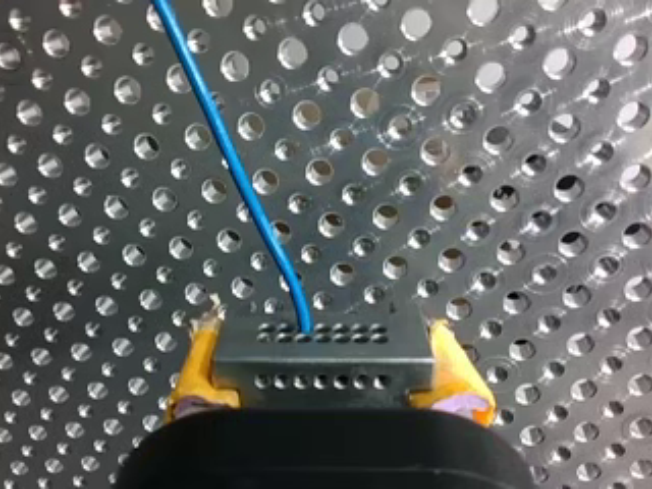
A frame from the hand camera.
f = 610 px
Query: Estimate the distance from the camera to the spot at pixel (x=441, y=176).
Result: 0.209 metres
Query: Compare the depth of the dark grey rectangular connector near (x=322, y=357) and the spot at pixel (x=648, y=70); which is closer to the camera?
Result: the dark grey rectangular connector near (x=322, y=357)
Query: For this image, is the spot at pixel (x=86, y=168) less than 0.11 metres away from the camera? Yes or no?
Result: no
